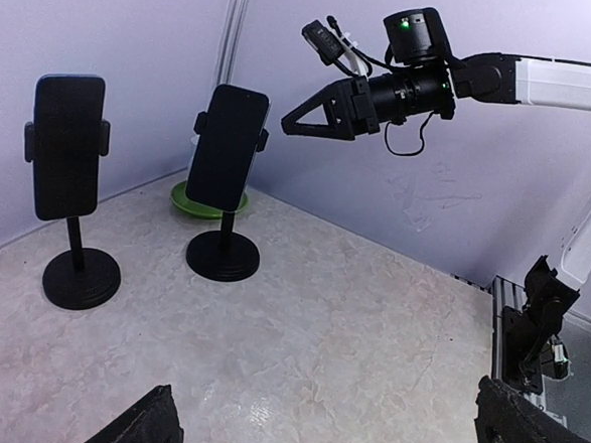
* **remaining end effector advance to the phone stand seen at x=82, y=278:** 9.9 inches
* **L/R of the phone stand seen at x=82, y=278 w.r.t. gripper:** left
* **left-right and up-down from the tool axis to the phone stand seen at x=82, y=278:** left: 12.0 inches; down: 5.2 inches
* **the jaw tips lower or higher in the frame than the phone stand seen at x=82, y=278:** lower
